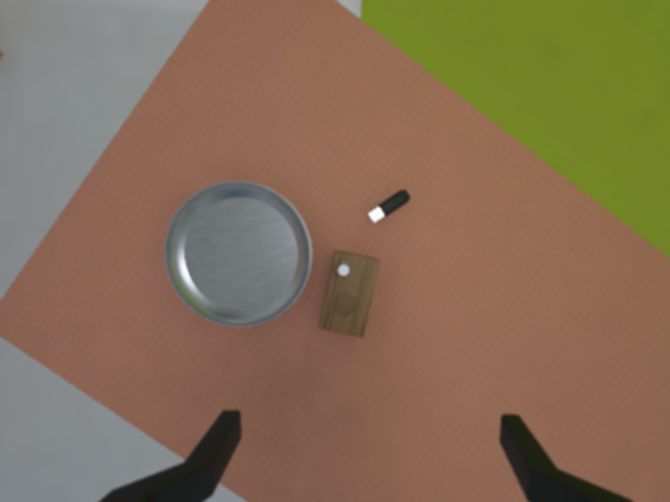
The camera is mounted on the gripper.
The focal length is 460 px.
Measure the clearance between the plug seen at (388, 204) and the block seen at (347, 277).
Around 4 centimetres.
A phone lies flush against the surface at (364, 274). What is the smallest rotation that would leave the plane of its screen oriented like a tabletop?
Around 0 deg.
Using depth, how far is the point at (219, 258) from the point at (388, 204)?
Around 21 centimetres.
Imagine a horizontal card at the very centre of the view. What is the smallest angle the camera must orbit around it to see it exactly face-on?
Around 3 deg.
